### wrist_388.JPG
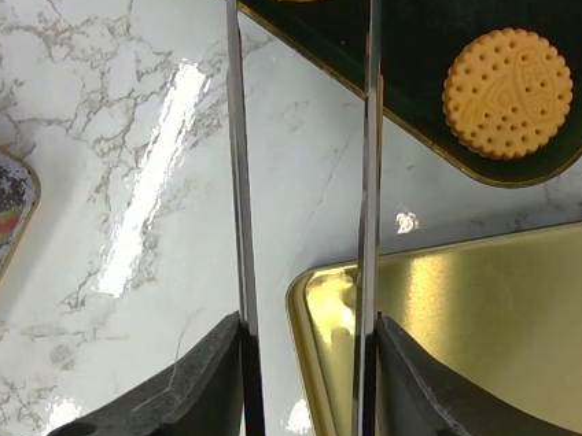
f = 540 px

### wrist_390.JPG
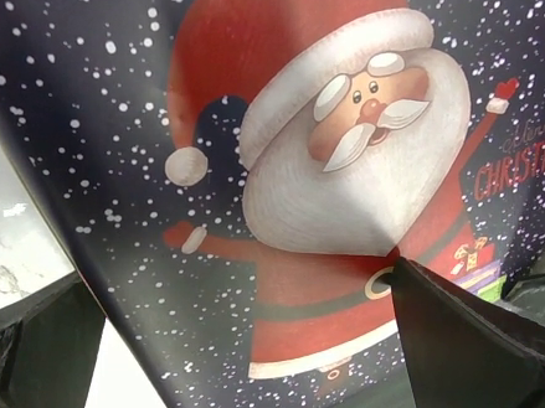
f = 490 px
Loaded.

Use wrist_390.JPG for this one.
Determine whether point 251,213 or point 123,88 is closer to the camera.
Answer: Comparing point 251,213 and point 123,88, the smaller distance from the camera belongs to point 123,88.
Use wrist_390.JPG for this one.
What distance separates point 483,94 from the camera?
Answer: From where the picture was taken, point 483,94 is about 123mm away.
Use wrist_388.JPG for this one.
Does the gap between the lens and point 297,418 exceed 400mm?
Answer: No.
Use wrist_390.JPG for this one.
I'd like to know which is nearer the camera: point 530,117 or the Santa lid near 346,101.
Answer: Looking at point 530,117 and the Santa lid near 346,101, the camera sits closer to the Santa lid near 346,101.
